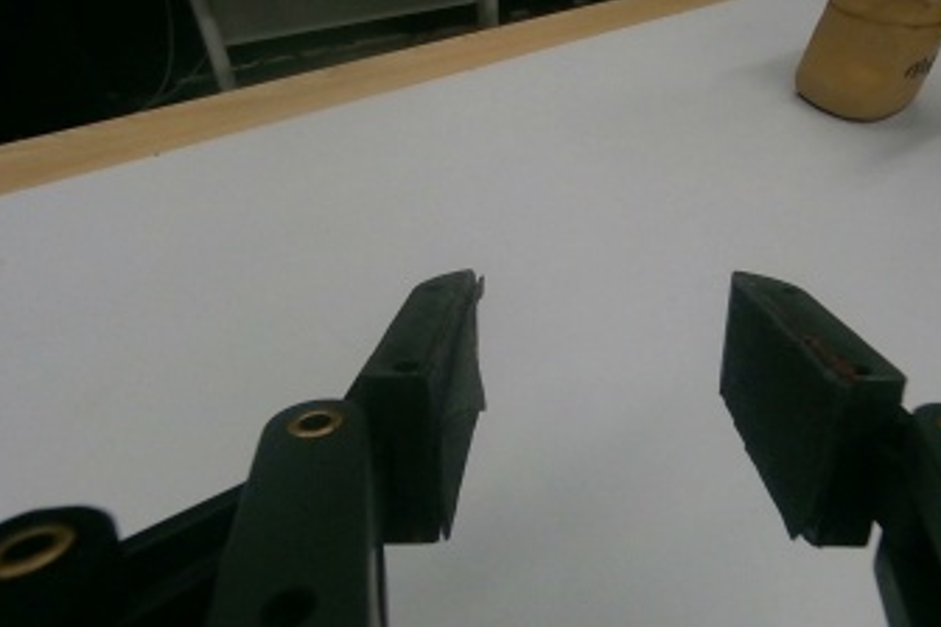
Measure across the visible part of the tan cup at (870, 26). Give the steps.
True span ≈ 7.0 cm
Edges: (828, 8), (936, 54)
Span in pixels = √((936 - 828)² + (54 - 8)²) = 117 px
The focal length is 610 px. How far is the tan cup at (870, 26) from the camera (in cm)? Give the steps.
Distance from the camera = focal length × true span / span in pixels = 610 × 7.0 / 117 = 36.5 cm
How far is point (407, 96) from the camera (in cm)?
39.1
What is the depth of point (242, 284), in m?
0.262
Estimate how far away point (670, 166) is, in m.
0.343
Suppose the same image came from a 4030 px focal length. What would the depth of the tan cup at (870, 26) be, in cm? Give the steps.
Distance from the camera = focal length × true span / span in pixels = 4030 × 7.0 / 117 = 241.1 cm
